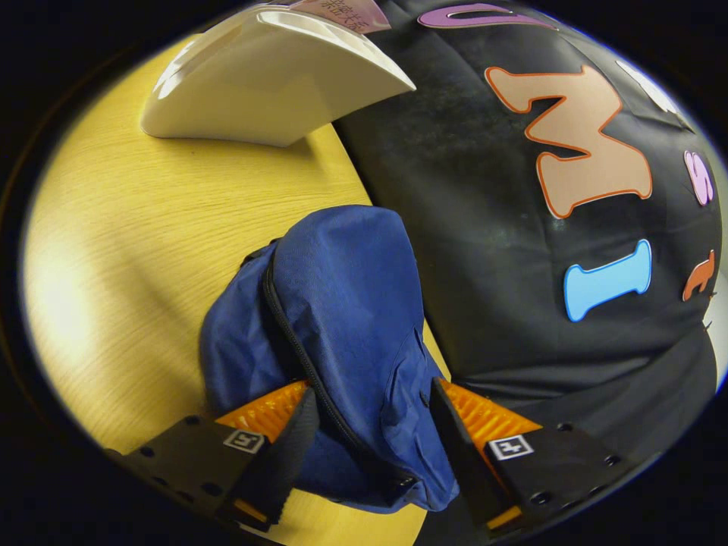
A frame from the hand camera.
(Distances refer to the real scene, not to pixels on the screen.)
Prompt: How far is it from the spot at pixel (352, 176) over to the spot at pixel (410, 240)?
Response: 20.1cm

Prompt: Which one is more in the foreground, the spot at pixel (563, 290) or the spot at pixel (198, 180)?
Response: The spot at pixel (198, 180)

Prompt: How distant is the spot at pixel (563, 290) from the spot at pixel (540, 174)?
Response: 30.1cm

